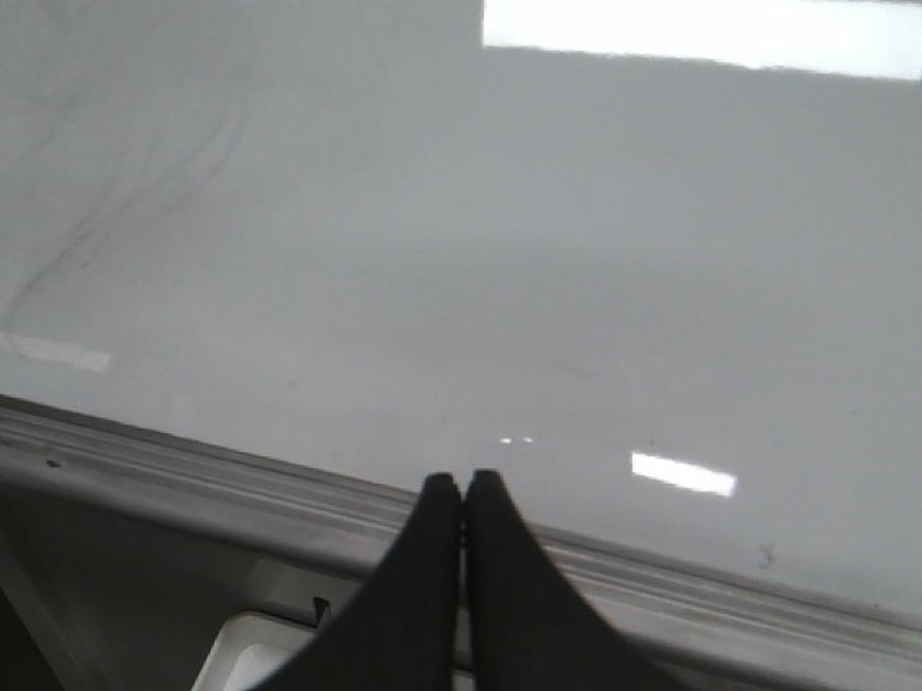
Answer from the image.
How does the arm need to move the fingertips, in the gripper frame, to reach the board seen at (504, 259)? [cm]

It's 1.0 centimeters to the right, 2.7 centimeters up and 6.7 centimeters forward.

